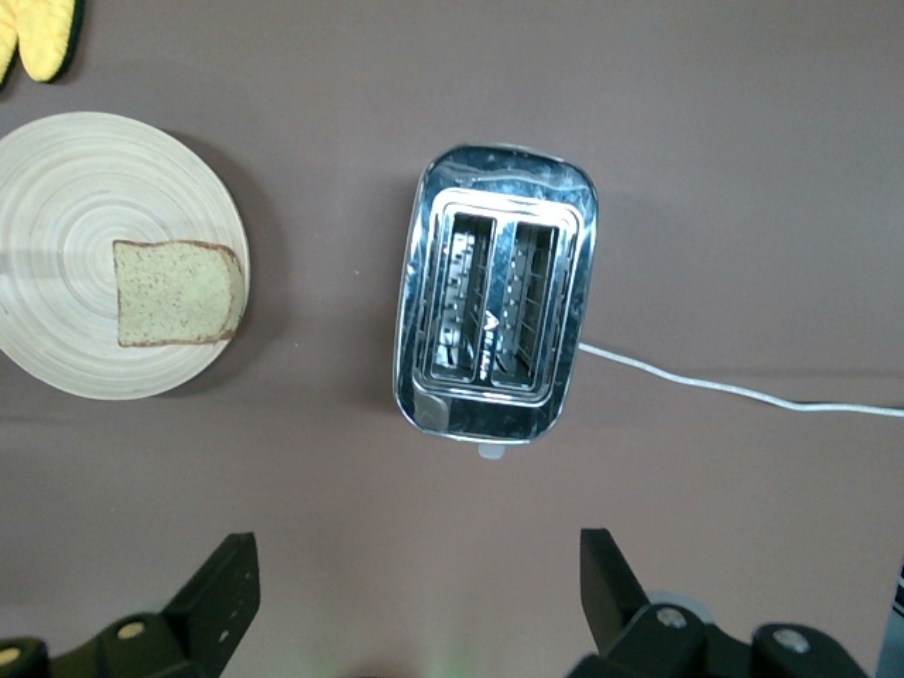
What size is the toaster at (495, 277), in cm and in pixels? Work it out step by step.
Real size ≈ 25.0 cm
Edges: (470, 441), (516, 147)
Apparent size = √((516 - 470)² + (441 - 147)²) = 298 px
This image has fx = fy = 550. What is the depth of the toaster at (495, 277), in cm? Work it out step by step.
Depth = focal length × real size / apparent size = 550 × 25.0 / 298 = 46.1 cm
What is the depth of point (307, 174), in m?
0.606
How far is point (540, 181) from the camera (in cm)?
43.9
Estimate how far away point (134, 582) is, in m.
0.678
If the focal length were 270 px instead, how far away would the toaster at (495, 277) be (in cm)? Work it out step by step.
Depth = focal length × real size / apparent size = 270 × 25.0 / 298 = 22.7 cm
